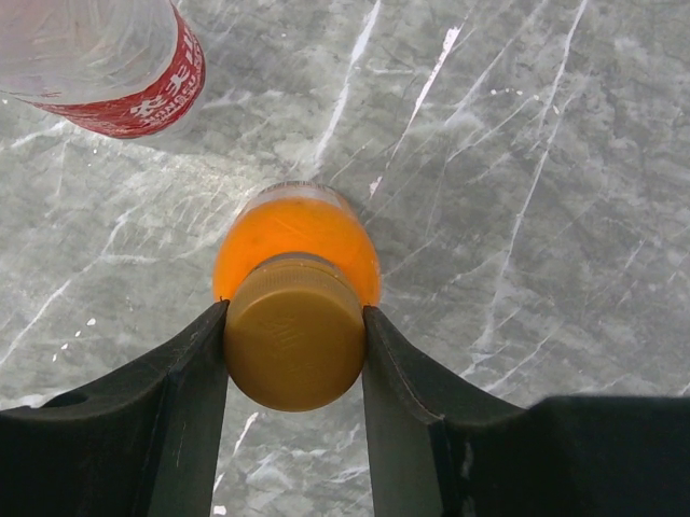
Query: Determine whether point (363, 372) or point (623, 278) is closer to the camera.
Result: point (363, 372)
Query: Where along the depth axis is point (364, 74), counting from the camera in centimetres?
Result: 23.4
Query: For this image, determine the depth of point (63, 199). In centimetres, please.
Result: 23.2
Query: Give the depth of point (567, 192) relative to the camera. In centimetres, please.
Result: 24.9
